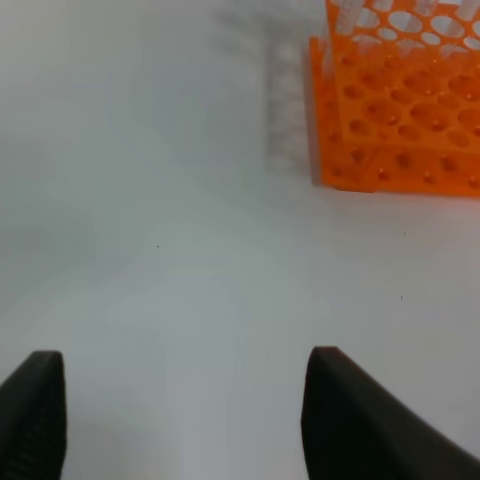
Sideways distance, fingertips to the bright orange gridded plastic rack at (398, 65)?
Right: 17.7cm
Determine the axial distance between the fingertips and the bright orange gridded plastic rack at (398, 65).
39.1cm
